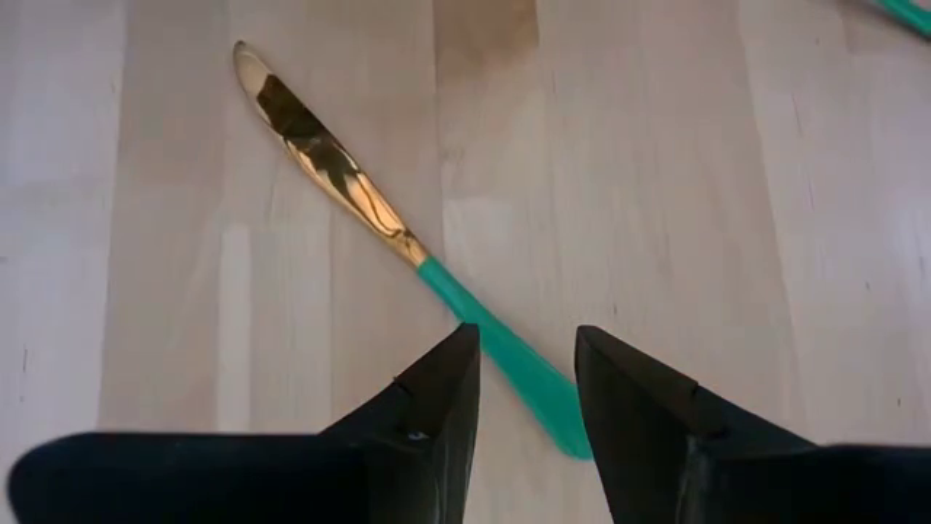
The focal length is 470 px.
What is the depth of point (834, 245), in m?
0.204
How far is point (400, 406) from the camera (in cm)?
6.6
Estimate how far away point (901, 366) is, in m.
0.196
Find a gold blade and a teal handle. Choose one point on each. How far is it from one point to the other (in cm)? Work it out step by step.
Gold blade: at (314, 147), depth ≈ 20.7 cm
Teal handle: at (544, 387), depth ≈ 18.9 cm
Difference in the image plane ≈ 14.1 cm
Depth difference = 20.7 - 18.9 = 1.8 cm
Distance = √(difference in the image plane² + depth difference²) = √(14.1² + 1.8²) = 14.2 cm
